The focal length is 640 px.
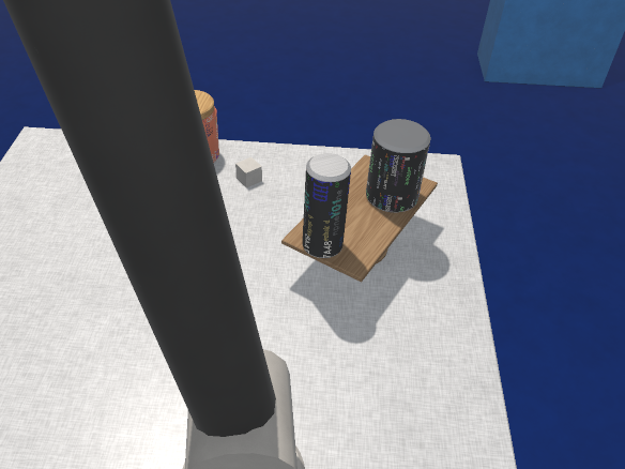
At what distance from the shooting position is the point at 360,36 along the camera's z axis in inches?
111.03

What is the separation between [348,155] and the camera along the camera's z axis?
110.6cm

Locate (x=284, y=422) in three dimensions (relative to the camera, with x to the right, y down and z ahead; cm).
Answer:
(-2.5, 16.4, 55.8)

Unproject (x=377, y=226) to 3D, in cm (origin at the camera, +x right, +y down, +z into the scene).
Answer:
(8.7, -1.1, 87.2)

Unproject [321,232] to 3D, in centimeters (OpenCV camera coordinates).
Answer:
(1.1, -0.2, 78.8)

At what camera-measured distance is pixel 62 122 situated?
0.319m

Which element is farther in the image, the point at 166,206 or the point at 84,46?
the point at 166,206

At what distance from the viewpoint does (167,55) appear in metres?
0.307

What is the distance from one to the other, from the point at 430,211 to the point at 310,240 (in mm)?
281

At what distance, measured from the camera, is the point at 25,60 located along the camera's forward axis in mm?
2572

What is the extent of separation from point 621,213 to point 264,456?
1823mm

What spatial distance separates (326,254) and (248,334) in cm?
35.6

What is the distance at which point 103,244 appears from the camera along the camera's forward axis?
925 mm

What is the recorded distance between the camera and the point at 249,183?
103.1cm

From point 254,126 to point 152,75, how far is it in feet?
6.621

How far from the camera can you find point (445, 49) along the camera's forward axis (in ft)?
9.057

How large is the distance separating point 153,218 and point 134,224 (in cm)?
1.2

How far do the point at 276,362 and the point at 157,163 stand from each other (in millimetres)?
313

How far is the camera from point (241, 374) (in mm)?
478
